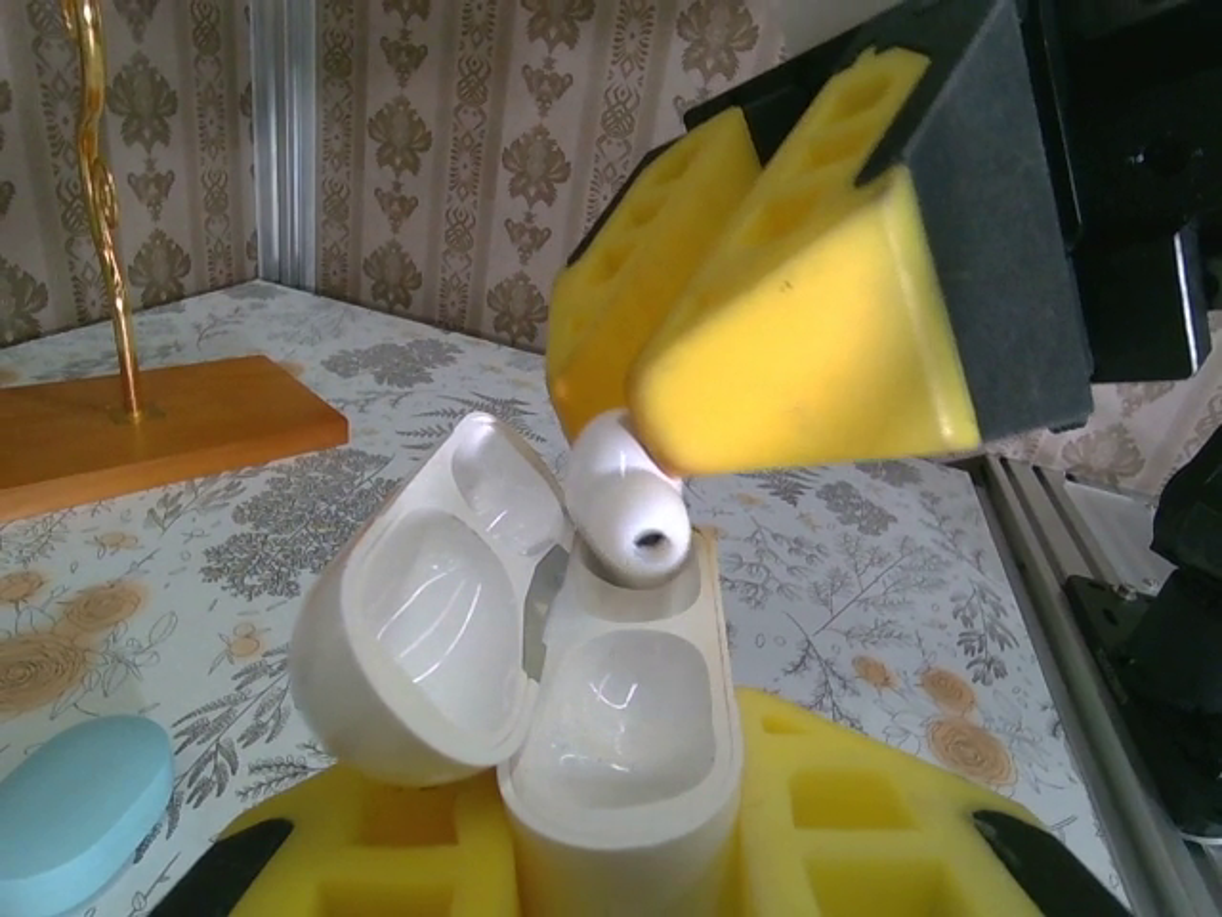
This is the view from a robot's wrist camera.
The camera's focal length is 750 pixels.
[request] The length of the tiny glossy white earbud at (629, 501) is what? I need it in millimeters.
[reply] 20 mm
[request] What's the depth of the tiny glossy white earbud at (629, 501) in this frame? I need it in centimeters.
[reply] 8.4 cm
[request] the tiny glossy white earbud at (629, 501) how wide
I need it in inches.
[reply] 0.5 in
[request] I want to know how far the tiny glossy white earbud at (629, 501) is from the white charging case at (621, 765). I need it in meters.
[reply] 0.030 m
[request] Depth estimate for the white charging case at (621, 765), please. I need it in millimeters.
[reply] 64 mm
